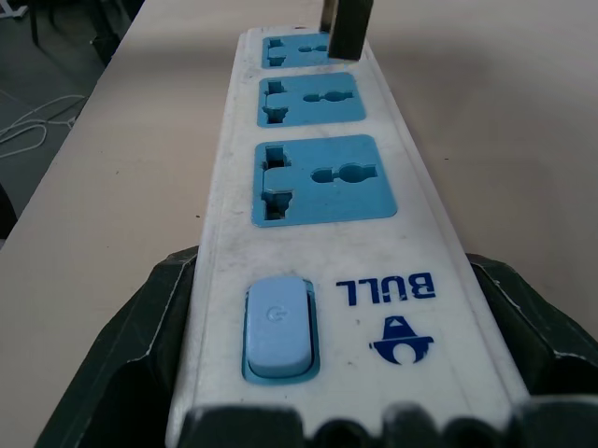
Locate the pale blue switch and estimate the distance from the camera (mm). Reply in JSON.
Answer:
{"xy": [277, 329], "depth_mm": 63}

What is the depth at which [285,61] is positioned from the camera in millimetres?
133

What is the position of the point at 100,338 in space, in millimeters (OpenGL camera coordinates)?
(-33, -19, -62)

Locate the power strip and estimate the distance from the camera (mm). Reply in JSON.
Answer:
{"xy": [319, 271], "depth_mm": 72}

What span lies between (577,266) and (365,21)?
0.100 metres

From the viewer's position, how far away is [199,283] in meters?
0.072

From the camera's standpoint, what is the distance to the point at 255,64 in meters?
0.135

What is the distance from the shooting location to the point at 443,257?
7.2cm

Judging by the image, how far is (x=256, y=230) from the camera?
0.079 m

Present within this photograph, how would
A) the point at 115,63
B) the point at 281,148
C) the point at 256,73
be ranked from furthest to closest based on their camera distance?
1. the point at 115,63
2. the point at 256,73
3. the point at 281,148

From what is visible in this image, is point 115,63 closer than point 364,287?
No

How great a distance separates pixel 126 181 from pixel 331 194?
4.28 inches

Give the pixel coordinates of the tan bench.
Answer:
(486, 111)

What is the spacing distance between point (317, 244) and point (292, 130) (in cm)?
4.1

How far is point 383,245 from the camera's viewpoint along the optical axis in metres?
0.075

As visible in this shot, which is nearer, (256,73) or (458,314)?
(458,314)

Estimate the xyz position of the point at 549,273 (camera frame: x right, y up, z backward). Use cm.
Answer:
(8.0, -1.6, -11.4)

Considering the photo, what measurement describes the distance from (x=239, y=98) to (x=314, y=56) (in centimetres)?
3.4

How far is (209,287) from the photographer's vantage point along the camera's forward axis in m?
0.071

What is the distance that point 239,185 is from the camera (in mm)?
89
